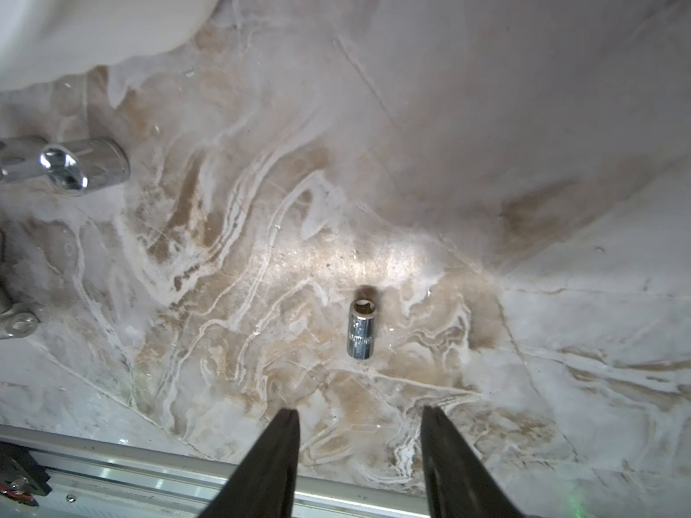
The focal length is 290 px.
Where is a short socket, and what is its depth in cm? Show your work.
Position in the image: (363, 308)
Opposite edges: (358, 359), (363, 298)
Size in the image = sqrt((363 - 358)^2 + (359 - 298)^2) = 61 px
True size: about 2.8 cm
Depth = focal length * true size / size in the image = 290 * 2.8 / 61 = 13.3 cm
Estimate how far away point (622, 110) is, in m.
0.092
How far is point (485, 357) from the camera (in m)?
0.143
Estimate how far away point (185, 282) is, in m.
0.157
